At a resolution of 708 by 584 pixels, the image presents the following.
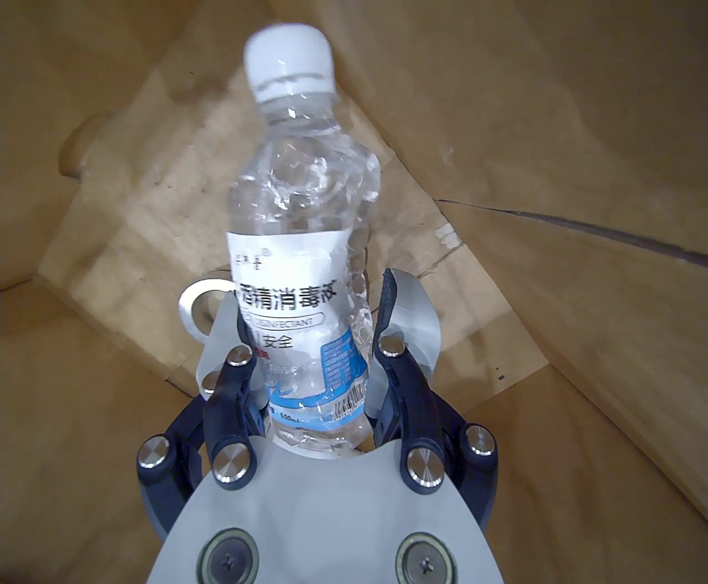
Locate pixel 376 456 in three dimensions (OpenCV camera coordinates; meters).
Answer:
(0.009, 0.046, 0.068)

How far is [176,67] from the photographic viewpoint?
12.2cm

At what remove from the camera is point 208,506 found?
2.41 inches

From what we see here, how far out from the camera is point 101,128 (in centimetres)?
13.0

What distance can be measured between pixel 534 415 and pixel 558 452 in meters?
0.028

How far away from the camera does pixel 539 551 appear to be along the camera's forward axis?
11.3cm

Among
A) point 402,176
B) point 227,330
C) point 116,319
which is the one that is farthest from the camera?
point 116,319

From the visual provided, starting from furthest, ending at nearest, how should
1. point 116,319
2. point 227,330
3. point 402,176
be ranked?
point 116,319 → point 402,176 → point 227,330

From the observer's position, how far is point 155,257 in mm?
161

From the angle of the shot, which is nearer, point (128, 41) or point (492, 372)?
point (128, 41)

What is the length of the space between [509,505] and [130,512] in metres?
0.209

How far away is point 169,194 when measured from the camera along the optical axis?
0.147m

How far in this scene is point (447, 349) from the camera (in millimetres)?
182

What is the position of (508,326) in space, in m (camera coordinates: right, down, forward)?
(0.113, 0.031, 0.174)

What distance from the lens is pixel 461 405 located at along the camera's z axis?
0.200m

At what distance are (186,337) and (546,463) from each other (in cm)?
23.9

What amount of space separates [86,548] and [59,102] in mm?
200

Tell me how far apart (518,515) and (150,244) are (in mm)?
262

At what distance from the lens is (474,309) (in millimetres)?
170

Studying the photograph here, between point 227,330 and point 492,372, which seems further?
point 492,372

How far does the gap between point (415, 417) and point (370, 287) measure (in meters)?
0.102

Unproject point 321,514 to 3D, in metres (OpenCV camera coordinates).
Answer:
(-0.005, 0.056, 0.061)

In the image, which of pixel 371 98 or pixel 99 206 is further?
pixel 99 206
